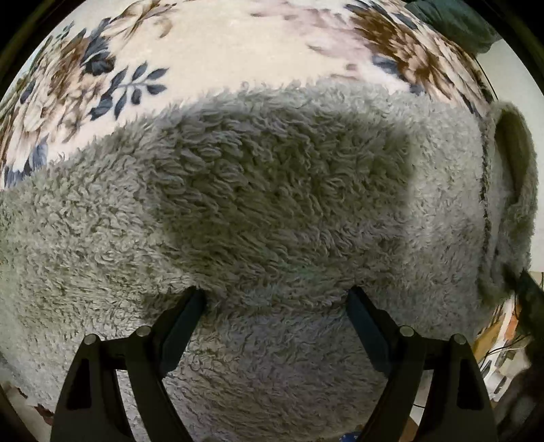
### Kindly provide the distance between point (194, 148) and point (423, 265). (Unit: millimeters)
179 mm

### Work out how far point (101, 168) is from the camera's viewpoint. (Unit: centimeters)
9.5 cm

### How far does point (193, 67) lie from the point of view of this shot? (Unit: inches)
4.1 in

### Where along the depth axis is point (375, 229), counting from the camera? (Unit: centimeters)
12.3 cm

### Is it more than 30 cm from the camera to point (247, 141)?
no

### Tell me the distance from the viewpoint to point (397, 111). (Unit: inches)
4.7 in

